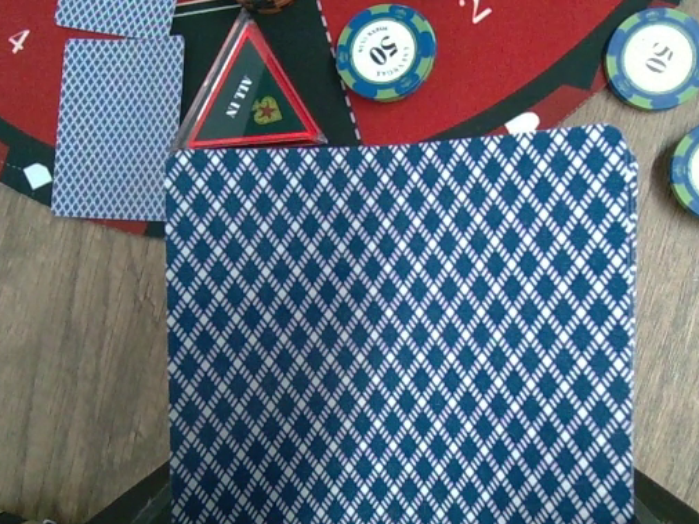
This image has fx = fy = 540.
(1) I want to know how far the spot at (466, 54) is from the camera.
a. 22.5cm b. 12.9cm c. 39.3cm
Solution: a
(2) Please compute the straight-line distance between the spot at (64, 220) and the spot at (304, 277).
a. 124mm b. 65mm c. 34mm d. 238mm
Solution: d
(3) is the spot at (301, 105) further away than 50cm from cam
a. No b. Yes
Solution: a
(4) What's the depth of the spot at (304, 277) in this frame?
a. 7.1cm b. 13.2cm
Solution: a
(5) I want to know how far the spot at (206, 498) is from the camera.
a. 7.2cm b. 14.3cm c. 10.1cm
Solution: a
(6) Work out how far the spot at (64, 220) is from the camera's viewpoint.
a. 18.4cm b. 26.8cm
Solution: b
